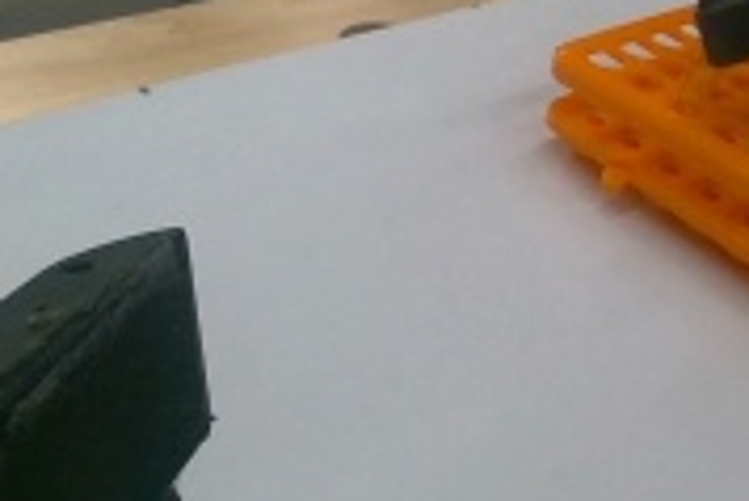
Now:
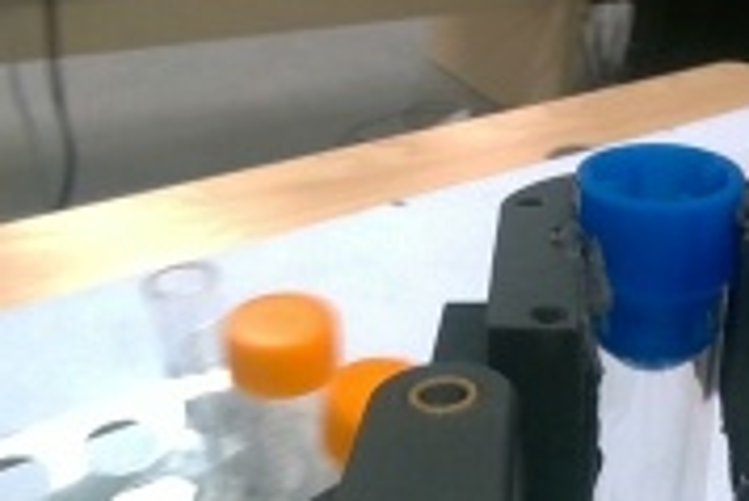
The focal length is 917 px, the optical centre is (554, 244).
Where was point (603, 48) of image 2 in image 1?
out of view
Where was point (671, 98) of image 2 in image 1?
out of view
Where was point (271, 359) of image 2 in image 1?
out of view
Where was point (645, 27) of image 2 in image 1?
out of view
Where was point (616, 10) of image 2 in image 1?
out of view
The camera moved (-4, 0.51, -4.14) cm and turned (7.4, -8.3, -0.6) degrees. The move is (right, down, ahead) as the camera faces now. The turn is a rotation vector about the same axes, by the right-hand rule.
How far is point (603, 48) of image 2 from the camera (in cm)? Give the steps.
In image 1: out of view, so can't triangulate
Depth ≈ 195.3 cm
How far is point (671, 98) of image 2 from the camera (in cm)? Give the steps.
In image 1: out of view, so can't triangulate
Depth ≈ 68.3 cm
